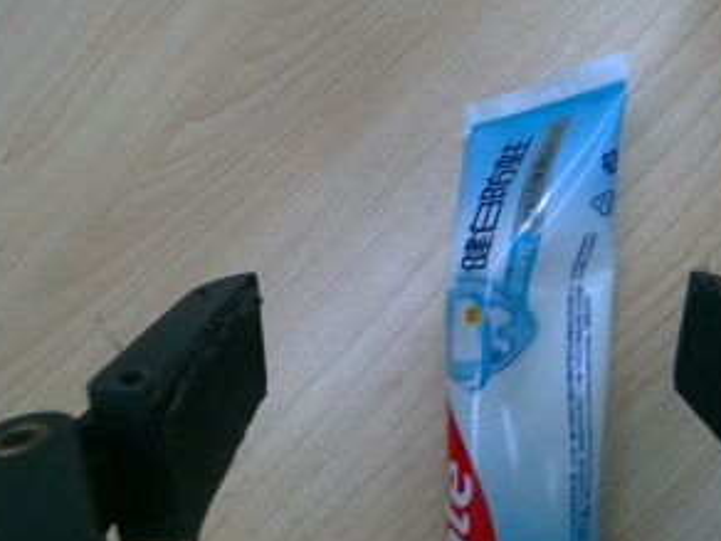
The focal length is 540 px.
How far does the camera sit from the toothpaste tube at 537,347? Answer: The z-distance from the camera to the toothpaste tube at 537,347 is 13.7 cm.
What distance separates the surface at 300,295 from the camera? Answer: In this image, the depth of the surface at 300,295 is roughly 19.3 cm.
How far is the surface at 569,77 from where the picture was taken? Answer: Measured from the camera, the surface at 569,77 is 15.5 cm away.
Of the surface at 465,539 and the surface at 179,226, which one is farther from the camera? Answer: Between the surface at 179,226 and the surface at 465,539, the more distant from the lens is the surface at 179,226.
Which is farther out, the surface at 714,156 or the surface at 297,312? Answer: In this photo, of the surface at 714,156 and the surface at 297,312, the more distant one is the surface at 297,312.
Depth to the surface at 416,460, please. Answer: The distance from the camera to the surface at 416,460 is 17.8 cm.
